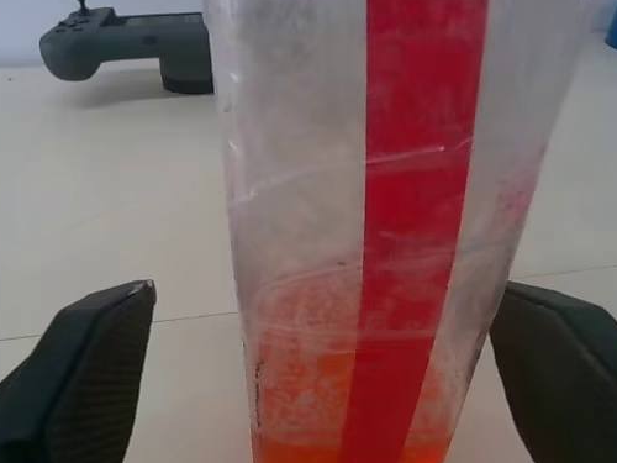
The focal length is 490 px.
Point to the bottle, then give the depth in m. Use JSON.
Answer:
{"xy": [389, 240], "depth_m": 0.064}

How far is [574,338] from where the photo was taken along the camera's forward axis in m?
0.07

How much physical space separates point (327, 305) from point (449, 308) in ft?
0.06

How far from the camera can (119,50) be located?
33.9cm

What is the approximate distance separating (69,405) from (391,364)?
45 millimetres

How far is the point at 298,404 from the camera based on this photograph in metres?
0.08

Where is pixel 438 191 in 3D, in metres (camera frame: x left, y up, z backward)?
(-0.016, 0.005, -0.062)

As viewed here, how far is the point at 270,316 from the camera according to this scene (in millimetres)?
70

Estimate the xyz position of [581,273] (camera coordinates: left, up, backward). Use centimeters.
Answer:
(-11.4, -1.8, -20.8)

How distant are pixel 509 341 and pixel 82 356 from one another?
71 mm

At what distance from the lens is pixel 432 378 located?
0.251 feet

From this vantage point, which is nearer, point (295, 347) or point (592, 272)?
point (295, 347)

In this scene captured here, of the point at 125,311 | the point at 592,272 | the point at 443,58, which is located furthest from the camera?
the point at 592,272

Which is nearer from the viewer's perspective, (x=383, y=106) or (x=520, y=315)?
(x=383, y=106)

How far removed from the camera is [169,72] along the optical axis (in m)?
0.38

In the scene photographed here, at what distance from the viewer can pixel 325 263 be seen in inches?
2.55

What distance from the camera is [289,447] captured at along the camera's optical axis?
0.09m
